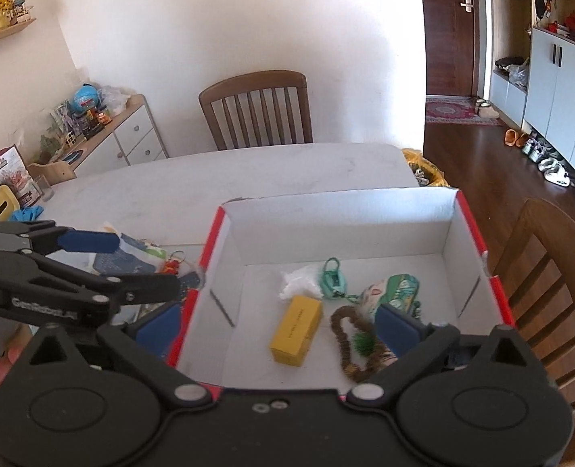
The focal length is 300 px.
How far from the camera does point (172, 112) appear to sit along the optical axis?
3.708ft

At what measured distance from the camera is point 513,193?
1324 millimetres

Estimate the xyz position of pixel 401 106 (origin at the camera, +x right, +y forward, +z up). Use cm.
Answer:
(45.0, 105.4, 50.4)

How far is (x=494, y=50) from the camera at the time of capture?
1607 mm

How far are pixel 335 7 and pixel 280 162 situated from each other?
709 millimetres

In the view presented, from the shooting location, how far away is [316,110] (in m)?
1.101

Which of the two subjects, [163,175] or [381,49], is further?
[381,49]

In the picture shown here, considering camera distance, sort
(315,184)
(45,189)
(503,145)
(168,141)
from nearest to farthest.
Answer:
(315,184), (45,189), (168,141), (503,145)

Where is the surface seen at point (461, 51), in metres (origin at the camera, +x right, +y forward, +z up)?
(1.421, 1.814, 1.498)

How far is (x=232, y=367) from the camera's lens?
0.950 feet

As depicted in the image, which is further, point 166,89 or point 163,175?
point 166,89

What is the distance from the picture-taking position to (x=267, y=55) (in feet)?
3.138

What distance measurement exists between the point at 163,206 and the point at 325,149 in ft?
1.066

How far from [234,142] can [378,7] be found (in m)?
0.780

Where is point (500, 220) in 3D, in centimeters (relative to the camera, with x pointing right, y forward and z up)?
(105.9, 121.7, 6.6)

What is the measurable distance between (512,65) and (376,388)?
99.15 inches

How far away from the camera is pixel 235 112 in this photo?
1105 mm

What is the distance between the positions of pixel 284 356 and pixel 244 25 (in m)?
1.056

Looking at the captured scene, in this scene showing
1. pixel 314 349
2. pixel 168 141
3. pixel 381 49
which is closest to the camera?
pixel 314 349

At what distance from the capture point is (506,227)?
117.5cm

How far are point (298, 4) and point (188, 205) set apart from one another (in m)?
0.821

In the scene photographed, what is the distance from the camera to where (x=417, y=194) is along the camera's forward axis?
0.292 meters

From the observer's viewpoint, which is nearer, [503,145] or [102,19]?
[102,19]
